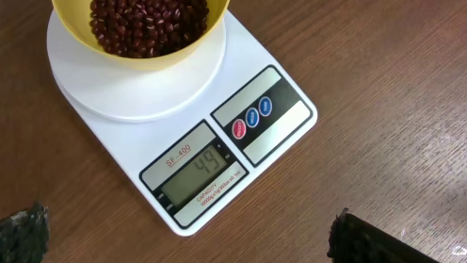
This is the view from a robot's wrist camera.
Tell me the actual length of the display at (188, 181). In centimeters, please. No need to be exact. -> About 5 cm.
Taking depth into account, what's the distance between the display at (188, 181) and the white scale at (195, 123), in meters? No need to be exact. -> About 0.05 m.
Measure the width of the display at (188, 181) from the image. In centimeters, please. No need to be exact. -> About 2 cm.
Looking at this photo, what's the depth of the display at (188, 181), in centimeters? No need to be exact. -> About 24 cm.
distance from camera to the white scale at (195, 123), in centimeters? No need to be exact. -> About 24 cm.
